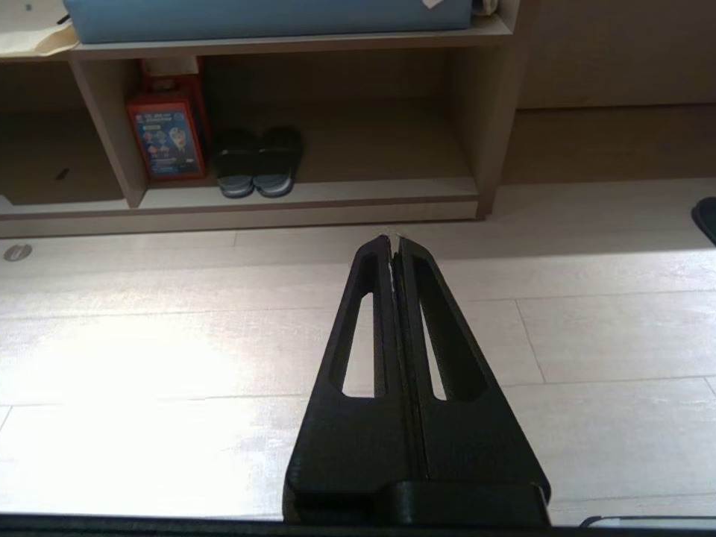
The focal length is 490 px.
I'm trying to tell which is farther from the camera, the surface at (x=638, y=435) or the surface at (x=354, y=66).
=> surface at (x=354, y=66)
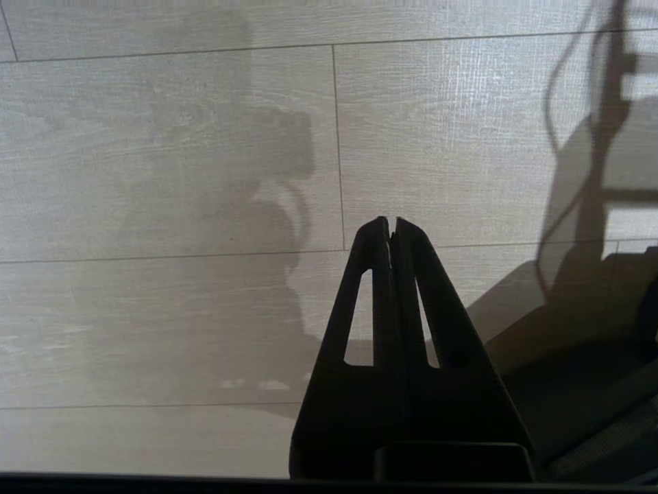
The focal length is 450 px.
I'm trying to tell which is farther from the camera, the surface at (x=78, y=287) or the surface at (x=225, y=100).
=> surface at (x=78, y=287)
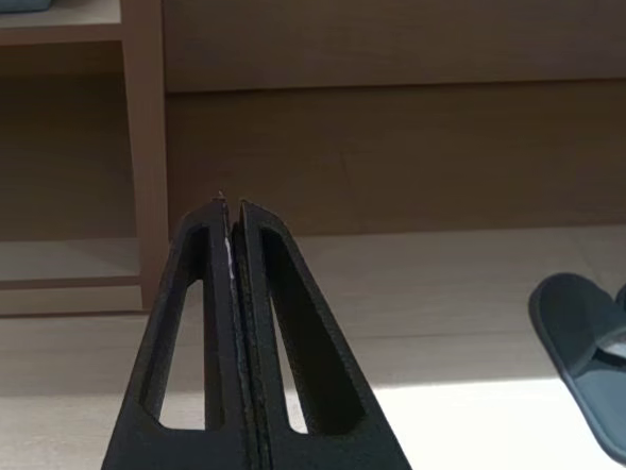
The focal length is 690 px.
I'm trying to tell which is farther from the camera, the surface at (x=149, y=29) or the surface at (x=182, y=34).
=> surface at (x=182, y=34)
